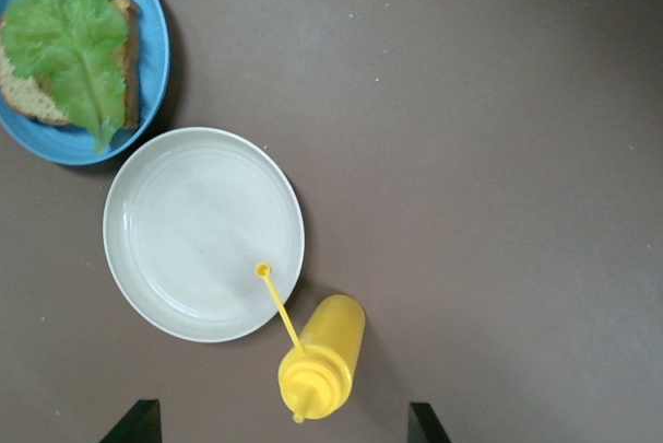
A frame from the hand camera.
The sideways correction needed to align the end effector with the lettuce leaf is 208 mm left.
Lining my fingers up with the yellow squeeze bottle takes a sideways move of 13 mm right.
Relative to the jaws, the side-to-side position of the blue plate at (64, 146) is 233 mm left.
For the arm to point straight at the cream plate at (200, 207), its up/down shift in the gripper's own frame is 80 mm up.
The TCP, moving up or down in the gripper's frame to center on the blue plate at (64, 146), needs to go 140 mm up.
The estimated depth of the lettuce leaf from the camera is 369 mm.
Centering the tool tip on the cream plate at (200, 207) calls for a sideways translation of 98 mm left.
